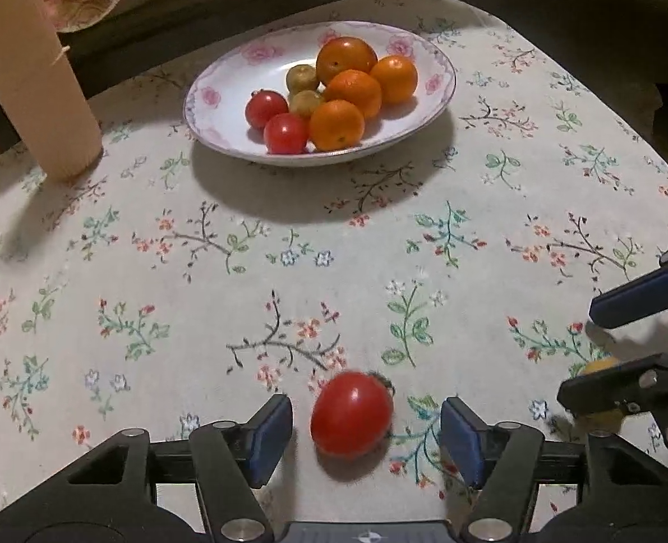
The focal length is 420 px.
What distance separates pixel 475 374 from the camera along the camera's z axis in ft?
0.57

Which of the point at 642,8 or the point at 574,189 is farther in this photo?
the point at 642,8

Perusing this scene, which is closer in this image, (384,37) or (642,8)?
(384,37)

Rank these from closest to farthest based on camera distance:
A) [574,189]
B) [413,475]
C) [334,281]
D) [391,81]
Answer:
[413,475], [334,281], [574,189], [391,81]

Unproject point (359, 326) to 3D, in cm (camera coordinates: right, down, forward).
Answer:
(1.2, 2.5, 19.3)

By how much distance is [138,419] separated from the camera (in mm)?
174

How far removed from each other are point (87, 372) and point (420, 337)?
172mm

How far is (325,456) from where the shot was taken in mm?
160

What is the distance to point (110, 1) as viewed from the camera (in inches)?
9.93

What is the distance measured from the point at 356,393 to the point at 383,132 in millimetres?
175

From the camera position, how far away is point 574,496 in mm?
137

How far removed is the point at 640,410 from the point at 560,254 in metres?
0.11

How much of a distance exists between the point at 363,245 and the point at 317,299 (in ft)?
0.13

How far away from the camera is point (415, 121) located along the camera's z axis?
0.25m

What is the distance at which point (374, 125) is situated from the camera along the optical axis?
261mm

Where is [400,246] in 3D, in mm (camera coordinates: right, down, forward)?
(34, -13, 216)

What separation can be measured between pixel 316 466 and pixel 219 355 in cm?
7.0

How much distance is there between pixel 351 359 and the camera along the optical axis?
18.4 centimetres

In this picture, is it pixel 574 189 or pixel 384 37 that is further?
pixel 384 37

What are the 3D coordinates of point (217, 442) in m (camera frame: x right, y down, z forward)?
(-0.030, 0.041, 0.095)

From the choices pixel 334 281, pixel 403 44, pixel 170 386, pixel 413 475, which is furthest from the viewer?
pixel 403 44

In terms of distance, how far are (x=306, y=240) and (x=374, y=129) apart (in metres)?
0.09

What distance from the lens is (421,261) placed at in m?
0.21
